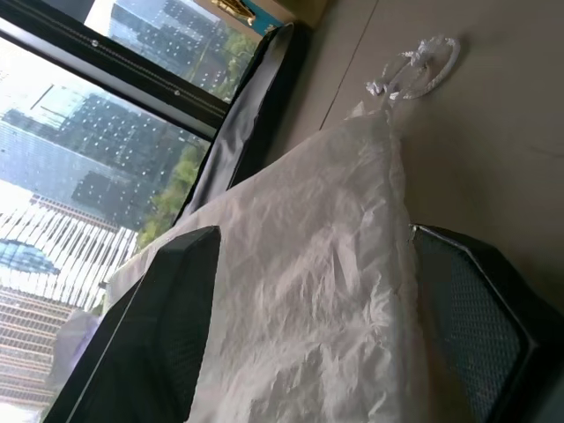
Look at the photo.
distance camera the surface at (409, 314) -> 9.8 cm
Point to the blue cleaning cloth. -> can't see any blue cleaning cloth
I want to know how far the bag located at (327, 290) is from the camera. -> 12.4 cm
